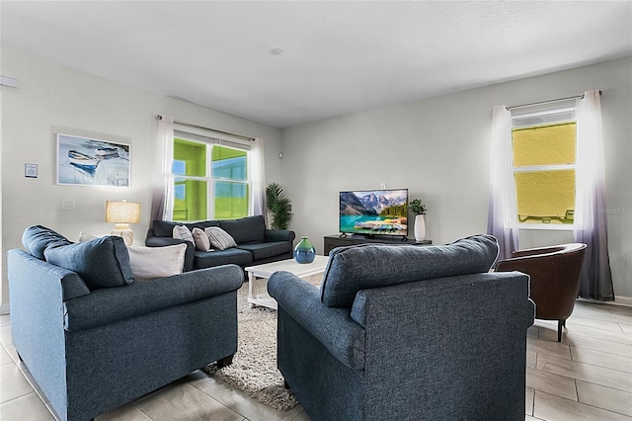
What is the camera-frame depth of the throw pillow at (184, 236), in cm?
429.7
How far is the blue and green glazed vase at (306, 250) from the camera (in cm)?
335.0
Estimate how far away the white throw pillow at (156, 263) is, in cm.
179.7
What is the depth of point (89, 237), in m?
2.18
